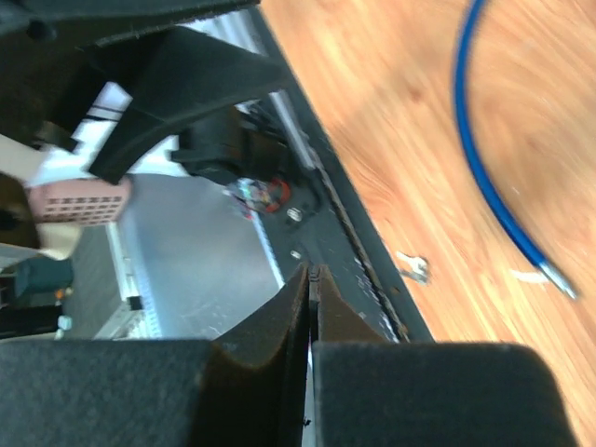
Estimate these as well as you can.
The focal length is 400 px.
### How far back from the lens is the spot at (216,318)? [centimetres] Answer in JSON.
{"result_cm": 64}

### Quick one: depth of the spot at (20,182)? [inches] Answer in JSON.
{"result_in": 8}

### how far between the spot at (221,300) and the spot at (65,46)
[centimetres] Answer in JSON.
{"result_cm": 51}

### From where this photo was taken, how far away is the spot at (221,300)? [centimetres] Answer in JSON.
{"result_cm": 63}

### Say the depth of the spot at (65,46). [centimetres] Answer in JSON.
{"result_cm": 15}

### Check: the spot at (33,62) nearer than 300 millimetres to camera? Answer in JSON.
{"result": true}

